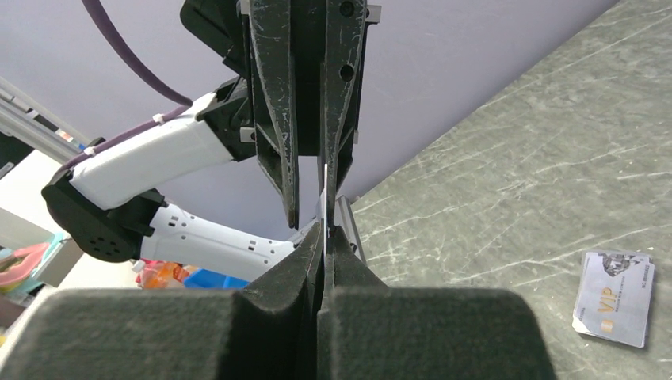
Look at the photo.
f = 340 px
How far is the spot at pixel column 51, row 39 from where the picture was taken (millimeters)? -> Close to 555 millimeters.
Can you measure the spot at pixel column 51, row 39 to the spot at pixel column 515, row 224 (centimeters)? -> My estimate is 77.6 centimeters.
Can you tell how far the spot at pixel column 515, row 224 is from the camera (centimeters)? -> The camera is 47.5 centimeters from the spot at pixel column 515, row 224.
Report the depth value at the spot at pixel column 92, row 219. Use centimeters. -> 37.3 centimeters, roughly.
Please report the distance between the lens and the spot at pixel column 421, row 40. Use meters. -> 0.637 meters or so.
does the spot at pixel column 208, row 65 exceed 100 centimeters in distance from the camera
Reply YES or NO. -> NO
